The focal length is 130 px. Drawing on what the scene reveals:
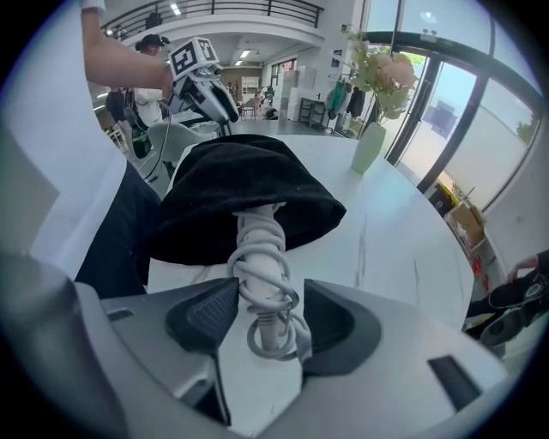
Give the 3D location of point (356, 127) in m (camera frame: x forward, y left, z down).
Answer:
(2.378, -1.977, -2.080)

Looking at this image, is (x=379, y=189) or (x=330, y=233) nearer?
(x=330, y=233)

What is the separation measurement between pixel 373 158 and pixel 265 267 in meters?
0.343

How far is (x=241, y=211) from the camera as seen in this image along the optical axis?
111 mm

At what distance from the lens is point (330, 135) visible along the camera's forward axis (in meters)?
2.789

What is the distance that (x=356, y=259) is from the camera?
156mm

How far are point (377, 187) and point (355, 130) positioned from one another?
3386 mm

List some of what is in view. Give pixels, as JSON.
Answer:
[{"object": "cord-wrapped hair dryer handle", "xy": [262, 266]}]

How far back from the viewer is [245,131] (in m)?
2.582

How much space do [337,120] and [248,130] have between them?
2253 millimetres

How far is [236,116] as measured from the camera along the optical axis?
0.244 metres

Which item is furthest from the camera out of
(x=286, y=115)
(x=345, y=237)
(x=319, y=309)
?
(x=286, y=115)

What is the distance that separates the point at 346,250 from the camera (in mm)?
164

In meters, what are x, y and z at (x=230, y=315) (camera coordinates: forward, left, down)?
(0.076, 0.030, 0.071)

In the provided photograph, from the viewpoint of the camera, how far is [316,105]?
2654 millimetres

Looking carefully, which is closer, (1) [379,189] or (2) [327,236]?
(2) [327,236]

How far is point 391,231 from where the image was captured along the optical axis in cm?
18.7

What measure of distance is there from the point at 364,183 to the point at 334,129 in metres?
3.656
